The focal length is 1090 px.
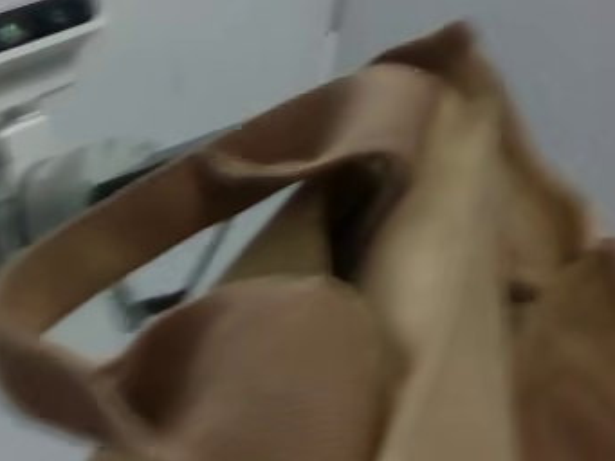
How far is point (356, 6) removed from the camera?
1.16m

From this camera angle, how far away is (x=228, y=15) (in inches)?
42.97

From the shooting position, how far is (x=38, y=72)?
46.8 centimetres

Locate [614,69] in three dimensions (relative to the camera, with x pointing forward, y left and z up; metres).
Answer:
(0.887, -0.246, 0.130)

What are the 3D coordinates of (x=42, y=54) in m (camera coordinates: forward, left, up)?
(0.462, 0.113, 0.075)

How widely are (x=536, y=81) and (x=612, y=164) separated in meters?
0.11

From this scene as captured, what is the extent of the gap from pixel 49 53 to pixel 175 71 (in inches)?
23.75

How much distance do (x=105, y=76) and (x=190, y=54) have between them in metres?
0.09

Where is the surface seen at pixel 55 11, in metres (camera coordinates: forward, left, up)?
(0.468, 0.109, 0.094)

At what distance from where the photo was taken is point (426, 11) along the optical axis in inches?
42.05

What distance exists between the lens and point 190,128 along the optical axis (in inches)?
42.44

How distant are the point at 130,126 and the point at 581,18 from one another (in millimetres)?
423

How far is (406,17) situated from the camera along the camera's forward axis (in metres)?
1.09

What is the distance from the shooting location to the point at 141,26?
3.411 ft

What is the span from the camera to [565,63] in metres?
0.93

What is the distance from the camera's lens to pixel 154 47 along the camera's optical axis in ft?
3.44
